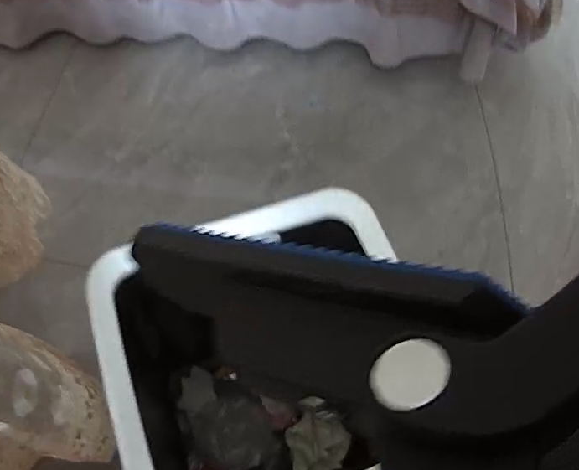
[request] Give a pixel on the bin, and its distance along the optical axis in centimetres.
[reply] (115, 355), 30 cm
